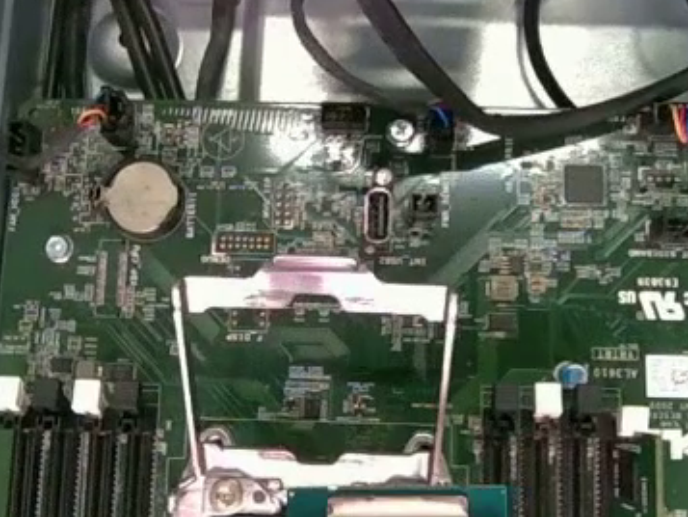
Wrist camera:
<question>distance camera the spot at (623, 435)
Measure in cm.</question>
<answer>18.4 cm</answer>
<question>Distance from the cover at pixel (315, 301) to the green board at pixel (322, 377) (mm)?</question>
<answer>20 mm</answer>
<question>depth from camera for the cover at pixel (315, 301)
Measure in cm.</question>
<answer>20.8 cm</answer>
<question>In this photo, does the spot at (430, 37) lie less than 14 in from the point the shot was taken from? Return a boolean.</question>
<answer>True</answer>
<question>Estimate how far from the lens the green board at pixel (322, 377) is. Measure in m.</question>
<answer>0.207 m</answer>
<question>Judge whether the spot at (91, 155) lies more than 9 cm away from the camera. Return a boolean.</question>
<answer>True</answer>
